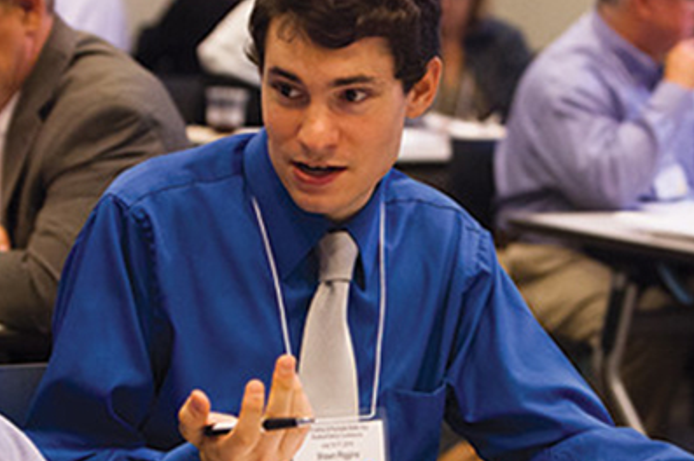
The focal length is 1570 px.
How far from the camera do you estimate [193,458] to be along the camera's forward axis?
1.73m

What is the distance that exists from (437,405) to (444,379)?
0.13 ft

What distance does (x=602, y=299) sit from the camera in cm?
441

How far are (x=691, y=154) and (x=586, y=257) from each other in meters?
0.65

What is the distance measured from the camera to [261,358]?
1972 mm

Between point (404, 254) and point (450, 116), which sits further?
point (450, 116)

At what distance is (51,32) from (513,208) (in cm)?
186

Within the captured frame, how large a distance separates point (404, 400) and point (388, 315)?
0.37 feet

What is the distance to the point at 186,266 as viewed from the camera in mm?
1993

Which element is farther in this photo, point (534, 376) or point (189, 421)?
point (534, 376)

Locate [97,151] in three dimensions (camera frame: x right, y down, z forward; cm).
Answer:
(-49, -16, 312)

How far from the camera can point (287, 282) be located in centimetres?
201

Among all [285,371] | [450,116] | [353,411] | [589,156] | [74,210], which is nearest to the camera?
[285,371]

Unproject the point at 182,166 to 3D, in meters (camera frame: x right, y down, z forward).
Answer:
(-0.22, -0.08, 2.07)

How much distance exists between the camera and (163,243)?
1.99 metres

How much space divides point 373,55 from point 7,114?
141 cm

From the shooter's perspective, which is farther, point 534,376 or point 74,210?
point 74,210

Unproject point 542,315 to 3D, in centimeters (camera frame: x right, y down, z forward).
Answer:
(56, 24, 448)

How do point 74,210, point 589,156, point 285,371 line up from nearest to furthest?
point 285,371, point 74,210, point 589,156

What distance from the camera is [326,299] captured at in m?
2.00

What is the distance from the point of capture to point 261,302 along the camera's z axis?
1993mm

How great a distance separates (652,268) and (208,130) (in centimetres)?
220

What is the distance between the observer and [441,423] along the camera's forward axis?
2097 mm
